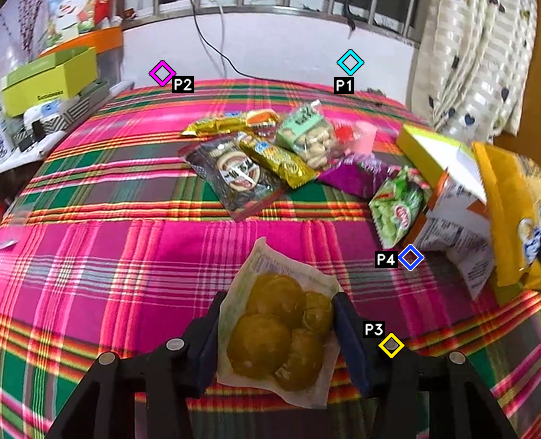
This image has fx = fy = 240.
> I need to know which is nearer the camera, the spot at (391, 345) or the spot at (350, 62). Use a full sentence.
Out of the spot at (391, 345) and the spot at (350, 62), closest to the camera is the spot at (391, 345).
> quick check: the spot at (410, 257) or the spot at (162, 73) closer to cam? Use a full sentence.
Checking the spot at (410, 257) against the spot at (162, 73), the one with less depth is the spot at (410, 257).
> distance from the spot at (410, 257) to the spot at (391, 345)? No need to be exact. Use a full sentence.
A string stretched from the spot at (410, 257) to the spot at (391, 345) would measure 5 in.
